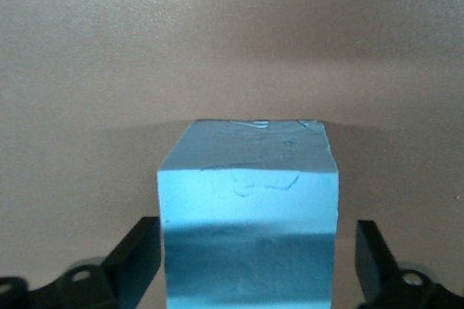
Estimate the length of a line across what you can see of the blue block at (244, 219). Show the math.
Real size ≈ 5.7 cm
Opposite edges: (161, 219), (337, 219)
Apparent size = 337 − 161 = 176 px
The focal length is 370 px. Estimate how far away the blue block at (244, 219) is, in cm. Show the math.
Depth = focal length × real size / apparent size = 370 × 5.7 / 176 = 12.0 cm
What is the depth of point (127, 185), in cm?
17.6
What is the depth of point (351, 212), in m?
0.182
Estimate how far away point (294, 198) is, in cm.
11.8
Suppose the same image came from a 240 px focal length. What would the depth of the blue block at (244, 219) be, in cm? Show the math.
Depth = focal length × real size / apparent size = 240 × 5.7 / 176 = 7.8 cm
